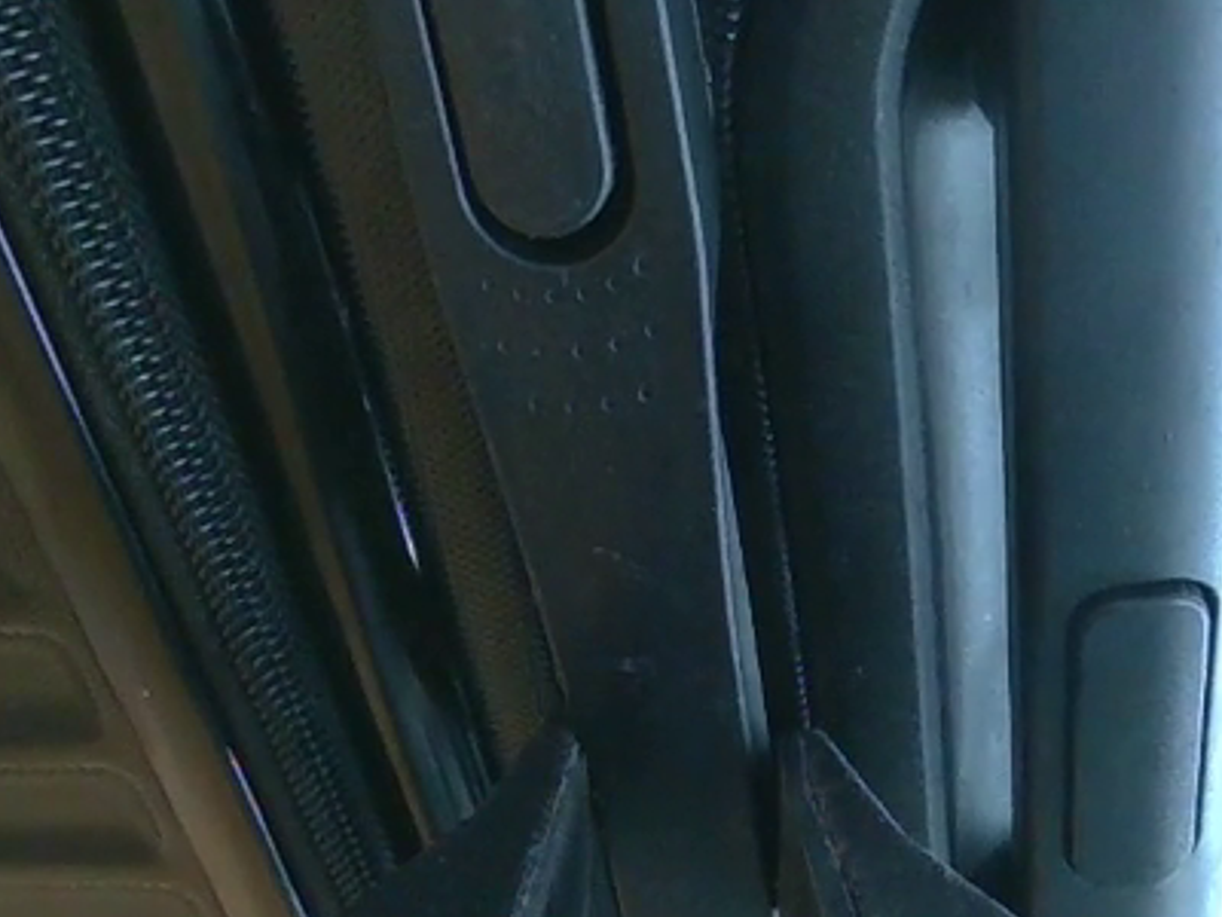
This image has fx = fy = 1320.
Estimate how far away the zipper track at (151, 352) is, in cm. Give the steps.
Real span ≈ 1.3 cm
Endpoints: (79, 382), (192, 336)
Apparent span = √((192 − 79)² + (382 − 336)²) = 122 px
Depth = focal length × real span ÷ apparent span = 1320 × 1.3 ÷ 122 = 14.1 cm
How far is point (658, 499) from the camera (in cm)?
12.4
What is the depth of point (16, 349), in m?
0.134
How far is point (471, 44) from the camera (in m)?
0.104
